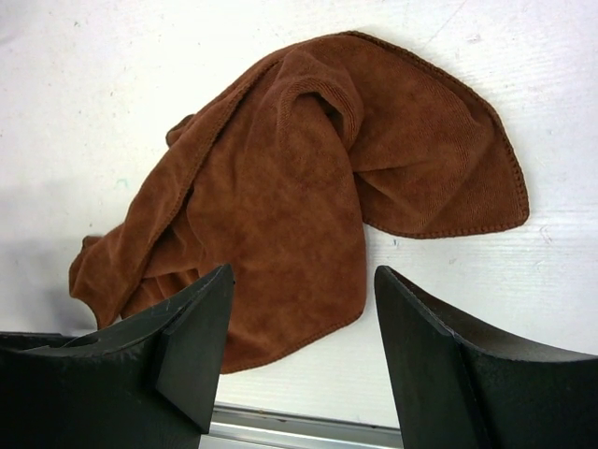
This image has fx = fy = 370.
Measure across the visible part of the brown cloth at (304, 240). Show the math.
Actual span ≈ 20.2 cm
Edges: (220, 95), (352, 321)
Span in pixels = sqrt((352 - 220)^2 + (321 - 95)^2) = 262 px
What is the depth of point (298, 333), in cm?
31.2
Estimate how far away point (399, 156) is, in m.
0.253
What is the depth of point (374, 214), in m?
0.275
